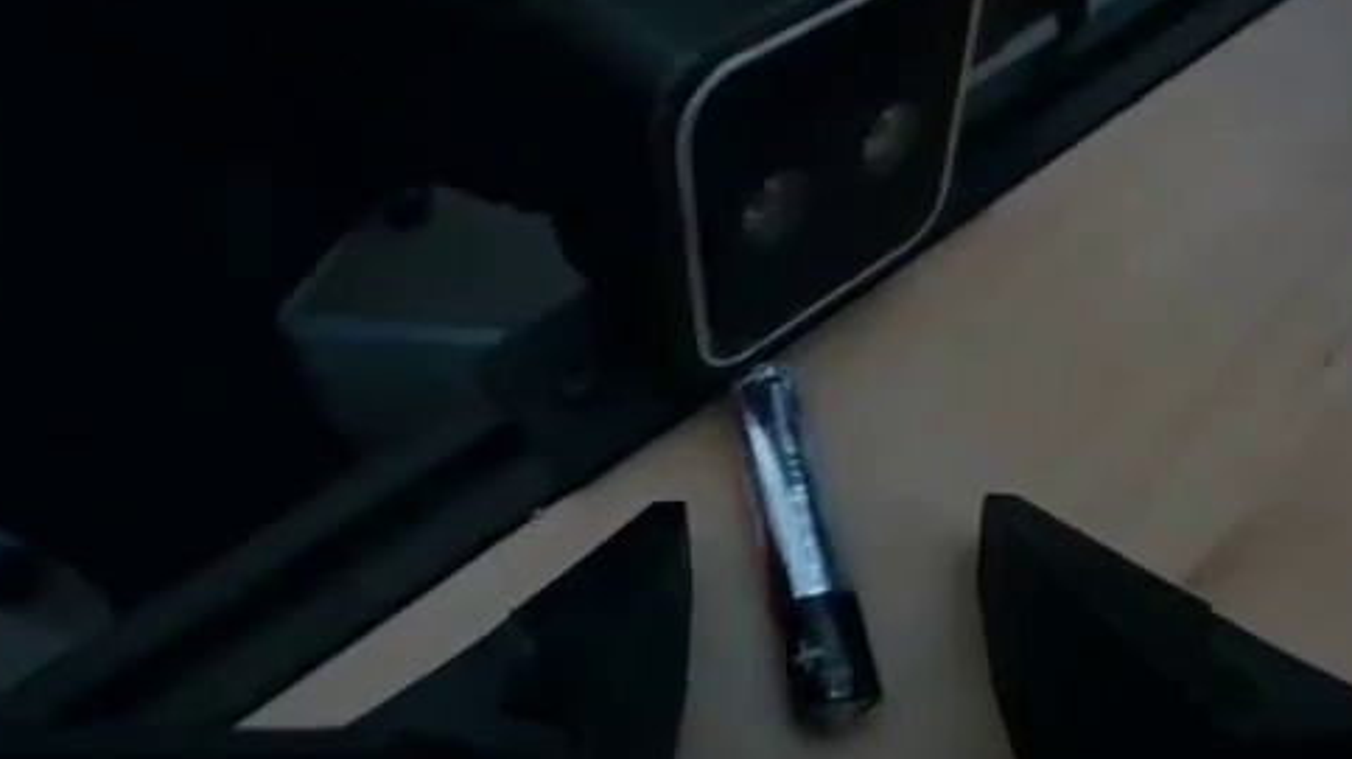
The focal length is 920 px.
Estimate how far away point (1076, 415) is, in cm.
12.1
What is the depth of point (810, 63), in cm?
9.1
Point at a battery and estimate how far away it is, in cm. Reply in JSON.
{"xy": [835, 681], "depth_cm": 9.9}
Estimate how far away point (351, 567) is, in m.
0.11
